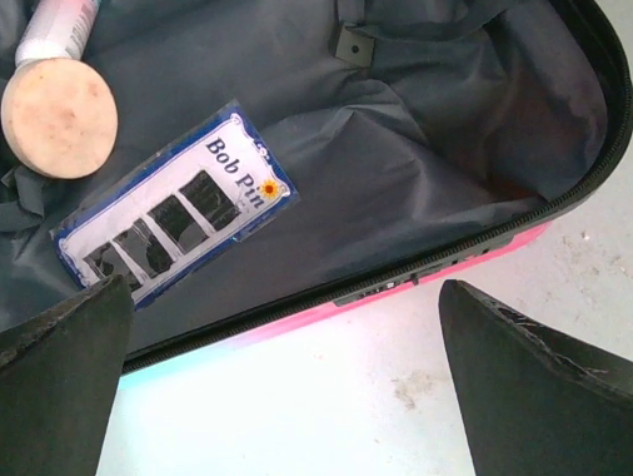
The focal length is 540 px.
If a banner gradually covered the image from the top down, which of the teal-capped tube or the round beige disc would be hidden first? The teal-capped tube.
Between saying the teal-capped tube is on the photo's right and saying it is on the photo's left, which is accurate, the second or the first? The second.
